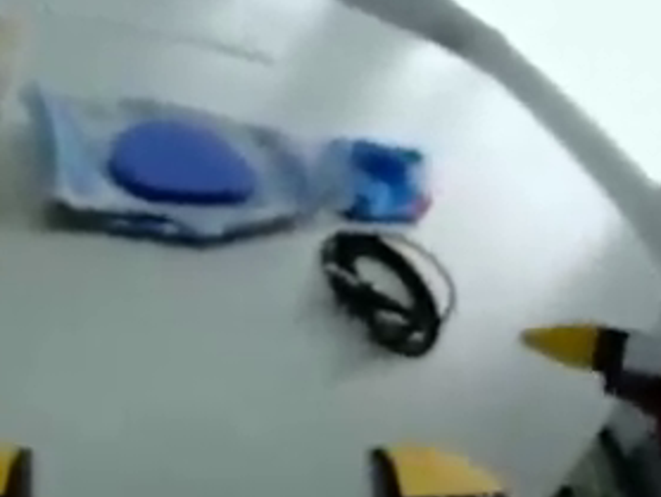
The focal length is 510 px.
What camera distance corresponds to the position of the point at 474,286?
47.4cm

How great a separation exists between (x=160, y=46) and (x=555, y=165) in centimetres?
116.1

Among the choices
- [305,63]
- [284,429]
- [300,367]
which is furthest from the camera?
[305,63]

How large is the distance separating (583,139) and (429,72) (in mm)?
1525

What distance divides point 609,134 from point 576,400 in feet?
7.161

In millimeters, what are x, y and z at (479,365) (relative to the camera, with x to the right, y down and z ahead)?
(121, 90, 384)

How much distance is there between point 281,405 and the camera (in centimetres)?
24.9

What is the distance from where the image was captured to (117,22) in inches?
18.11

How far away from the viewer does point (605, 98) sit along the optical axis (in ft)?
7.103

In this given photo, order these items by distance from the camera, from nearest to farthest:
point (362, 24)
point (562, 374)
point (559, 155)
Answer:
point (562, 374) → point (362, 24) → point (559, 155)

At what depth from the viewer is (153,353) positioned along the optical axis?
0.224 metres

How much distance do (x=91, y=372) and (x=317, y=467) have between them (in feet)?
0.390

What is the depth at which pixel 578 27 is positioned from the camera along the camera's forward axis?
2180mm

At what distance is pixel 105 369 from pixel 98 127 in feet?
0.555

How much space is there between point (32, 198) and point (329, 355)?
0.636 ft

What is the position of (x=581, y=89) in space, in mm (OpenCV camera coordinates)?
(1313, -763, 2244)

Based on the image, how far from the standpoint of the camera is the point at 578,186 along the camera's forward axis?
1.340m

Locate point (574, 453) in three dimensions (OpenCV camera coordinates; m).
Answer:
(0.226, 0.173, 0.384)

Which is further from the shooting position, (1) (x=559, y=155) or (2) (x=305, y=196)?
(1) (x=559, y=155)

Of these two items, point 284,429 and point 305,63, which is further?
point 305,63

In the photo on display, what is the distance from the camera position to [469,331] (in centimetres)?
41.0

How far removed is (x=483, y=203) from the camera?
66.4cm

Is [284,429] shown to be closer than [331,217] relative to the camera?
Yes
